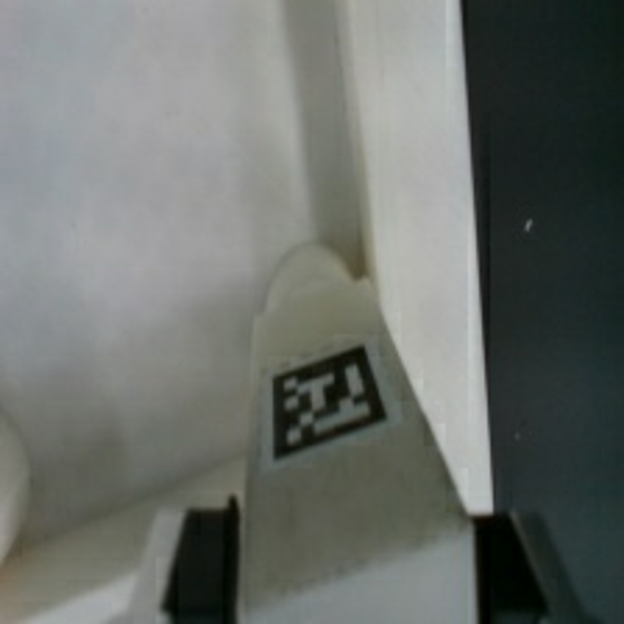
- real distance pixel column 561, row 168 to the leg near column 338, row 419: 11 centimetres
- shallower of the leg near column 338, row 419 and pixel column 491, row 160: the leg near column 338, row 419
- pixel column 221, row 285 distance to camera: 14 centimetres
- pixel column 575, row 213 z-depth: 15 centimetres
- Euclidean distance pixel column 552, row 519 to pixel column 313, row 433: 13 centimetres
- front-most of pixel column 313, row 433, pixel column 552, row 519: pixel column 313, row 433
